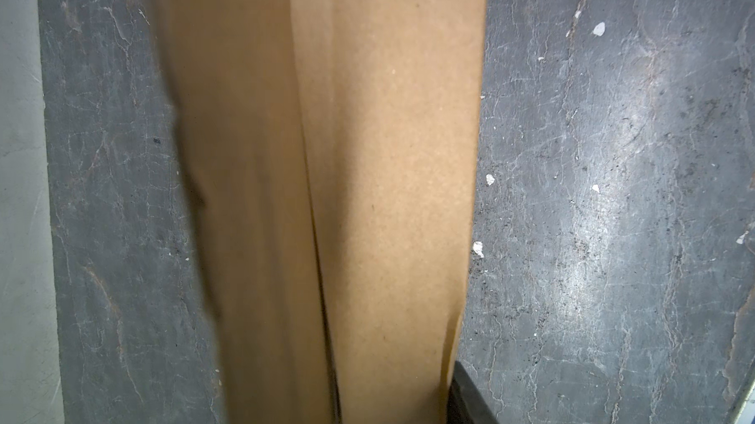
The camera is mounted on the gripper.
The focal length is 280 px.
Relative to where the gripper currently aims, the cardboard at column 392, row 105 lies zero inches to the right and three inches up.
